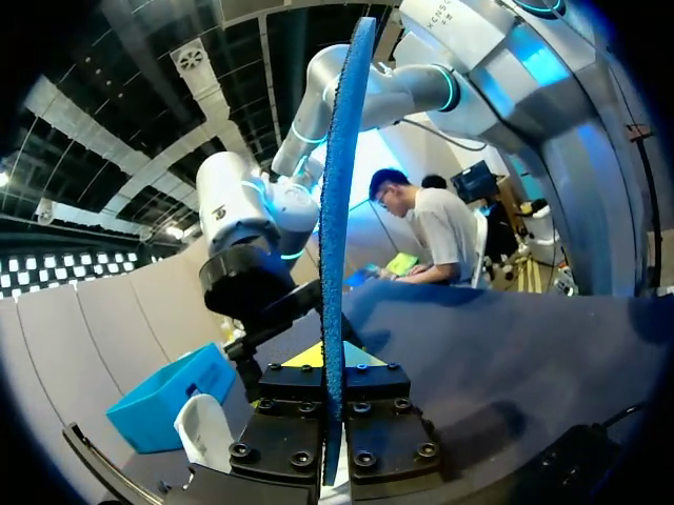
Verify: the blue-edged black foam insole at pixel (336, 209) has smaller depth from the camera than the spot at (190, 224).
Yes

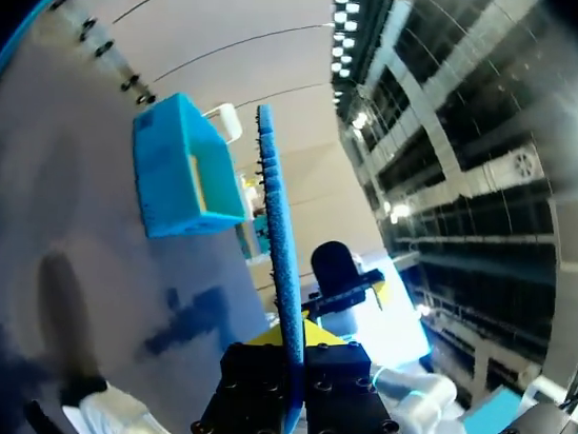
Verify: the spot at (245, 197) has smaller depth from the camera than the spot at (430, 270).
Yes

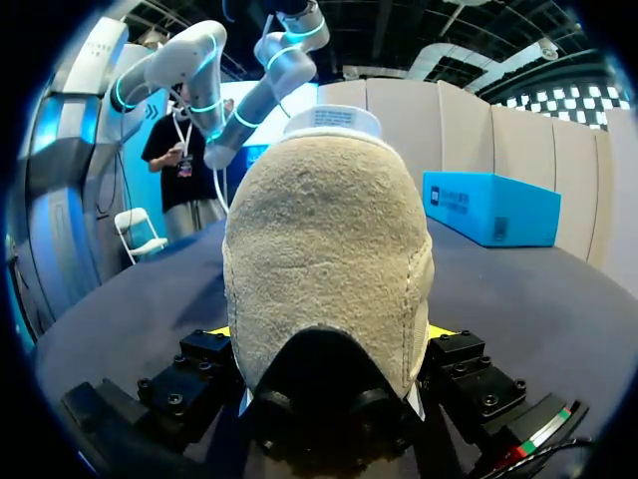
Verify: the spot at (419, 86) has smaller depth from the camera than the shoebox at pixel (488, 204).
No

